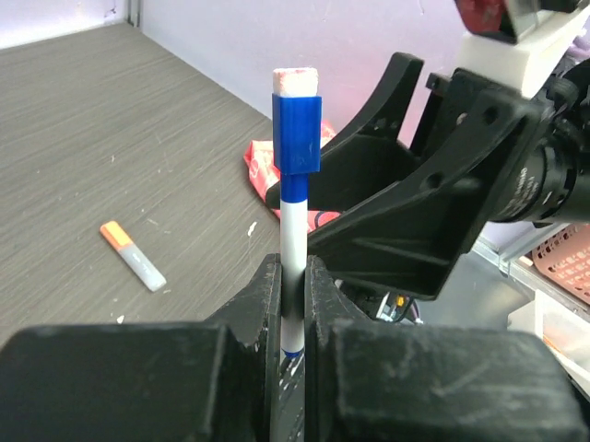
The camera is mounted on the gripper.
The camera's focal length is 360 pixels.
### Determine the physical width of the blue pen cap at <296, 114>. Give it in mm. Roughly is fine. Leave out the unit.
14

